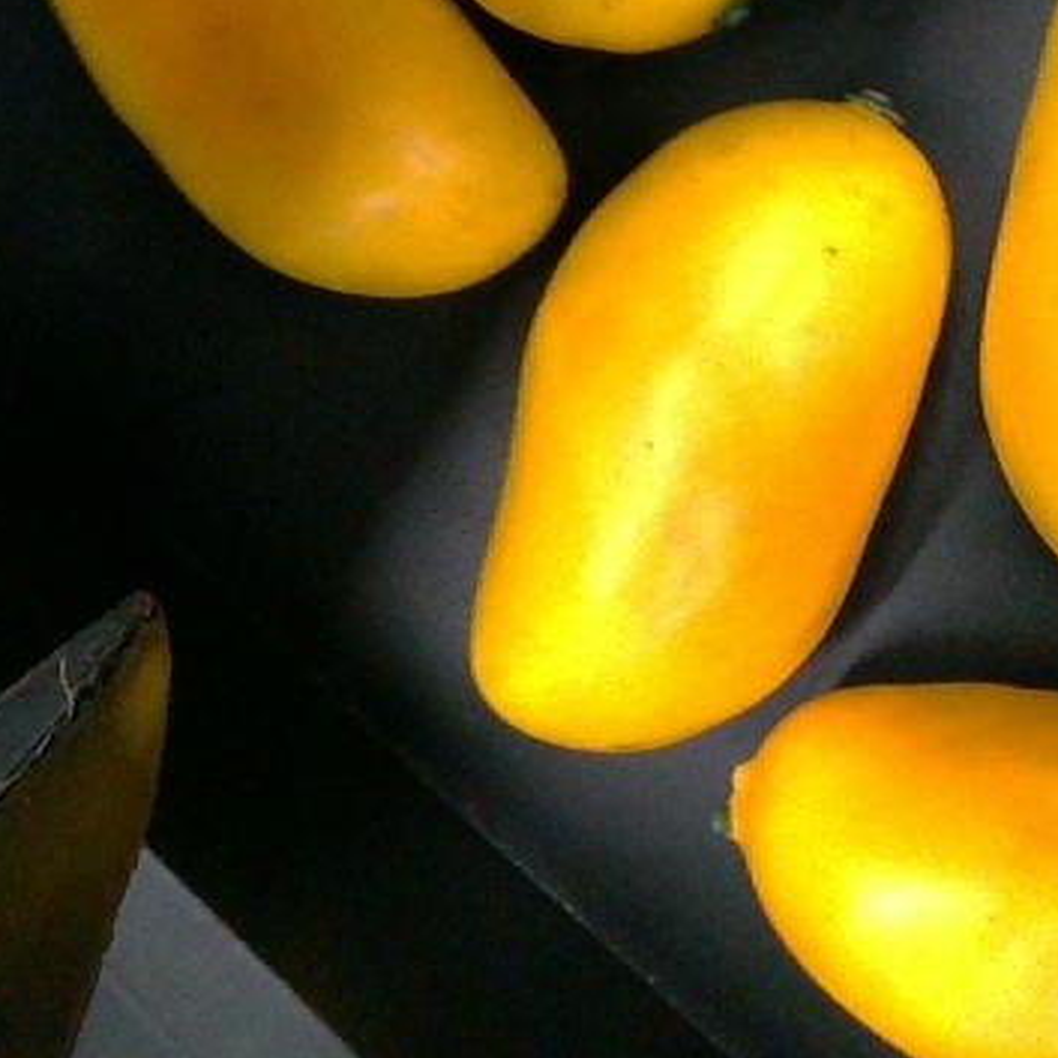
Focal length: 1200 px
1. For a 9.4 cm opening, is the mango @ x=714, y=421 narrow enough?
yep
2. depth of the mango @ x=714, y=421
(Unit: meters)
0.178 m
